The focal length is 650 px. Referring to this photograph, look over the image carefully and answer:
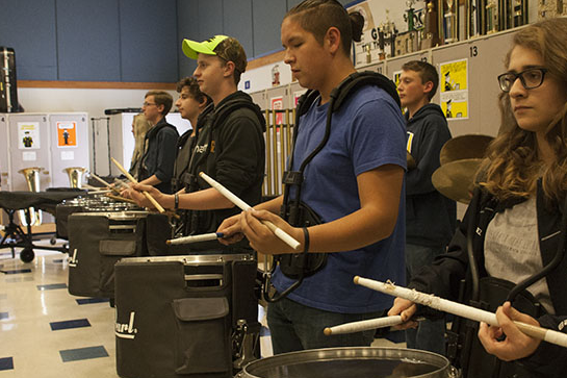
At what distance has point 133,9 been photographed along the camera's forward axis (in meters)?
12.5

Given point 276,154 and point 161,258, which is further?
point 276,154

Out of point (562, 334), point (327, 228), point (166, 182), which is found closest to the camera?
point (562, 334)

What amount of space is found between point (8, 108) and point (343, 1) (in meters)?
6.42

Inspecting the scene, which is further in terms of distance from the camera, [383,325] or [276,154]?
[276,154]

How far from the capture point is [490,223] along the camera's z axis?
1.38 metres

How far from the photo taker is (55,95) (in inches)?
468

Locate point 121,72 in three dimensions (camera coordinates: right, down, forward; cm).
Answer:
(-314, -225, 1246)

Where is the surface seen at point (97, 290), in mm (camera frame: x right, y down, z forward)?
(-925, 501, 3196)

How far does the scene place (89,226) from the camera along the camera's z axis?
3.24 meters

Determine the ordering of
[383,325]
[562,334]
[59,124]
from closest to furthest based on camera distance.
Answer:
[562,334]
[383,325]
[59,124]

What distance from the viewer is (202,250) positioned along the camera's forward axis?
8.29 feet

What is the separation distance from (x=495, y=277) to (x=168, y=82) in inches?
479

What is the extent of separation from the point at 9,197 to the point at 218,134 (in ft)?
19.6

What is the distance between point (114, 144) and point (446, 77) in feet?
28.4

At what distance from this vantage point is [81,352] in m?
4.37

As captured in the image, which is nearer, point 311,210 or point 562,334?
point 562,334

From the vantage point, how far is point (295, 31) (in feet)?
5.50

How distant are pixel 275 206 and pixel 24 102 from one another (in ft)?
35.8

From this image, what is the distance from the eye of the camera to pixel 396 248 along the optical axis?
1653 millimetres

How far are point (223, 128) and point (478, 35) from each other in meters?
2.51

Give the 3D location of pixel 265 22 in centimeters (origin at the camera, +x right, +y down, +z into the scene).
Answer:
(-26, -244, 945)

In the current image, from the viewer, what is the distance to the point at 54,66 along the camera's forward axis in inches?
467
